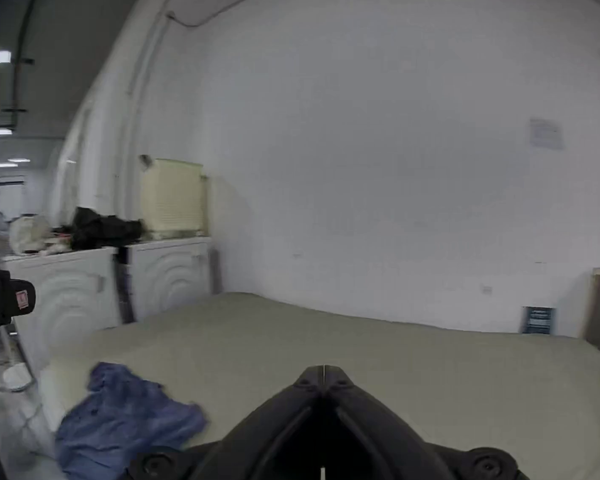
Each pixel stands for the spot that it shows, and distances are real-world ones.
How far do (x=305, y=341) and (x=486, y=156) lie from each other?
1113 millimetres

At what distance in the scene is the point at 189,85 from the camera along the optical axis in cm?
179.3

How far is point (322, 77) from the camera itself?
3.935 feet

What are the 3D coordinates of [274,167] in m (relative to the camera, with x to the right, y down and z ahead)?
(-0.153, -0.423, 1.364)

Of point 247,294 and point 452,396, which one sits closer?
point 452,396

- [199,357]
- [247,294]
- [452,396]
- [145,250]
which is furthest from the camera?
[247,294]

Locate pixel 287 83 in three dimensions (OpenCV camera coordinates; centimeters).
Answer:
(-10.3, -97.7, 131.4)

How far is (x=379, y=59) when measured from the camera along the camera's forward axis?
1.036m

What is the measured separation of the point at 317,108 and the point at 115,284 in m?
1.371

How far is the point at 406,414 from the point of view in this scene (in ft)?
1.344

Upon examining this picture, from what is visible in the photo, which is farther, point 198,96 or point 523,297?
point 198,96

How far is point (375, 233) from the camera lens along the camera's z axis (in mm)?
1094

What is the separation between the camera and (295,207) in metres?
1.301

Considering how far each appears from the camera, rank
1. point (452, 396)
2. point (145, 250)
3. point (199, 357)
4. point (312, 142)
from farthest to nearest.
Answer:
point (312, 142)
point (145, 250)
point (199, 357)
point (452, 396)

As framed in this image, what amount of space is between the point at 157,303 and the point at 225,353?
66.6cm

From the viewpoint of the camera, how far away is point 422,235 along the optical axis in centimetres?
98.6

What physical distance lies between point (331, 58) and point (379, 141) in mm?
643

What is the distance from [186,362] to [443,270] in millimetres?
1074

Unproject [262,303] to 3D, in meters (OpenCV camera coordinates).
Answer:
(-0.206, 0.338, 1.258)

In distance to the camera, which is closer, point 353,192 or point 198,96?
point 353,192

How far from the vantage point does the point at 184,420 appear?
39.6 centimetres

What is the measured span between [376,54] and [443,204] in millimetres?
907

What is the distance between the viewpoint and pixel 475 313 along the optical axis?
33.92 inches
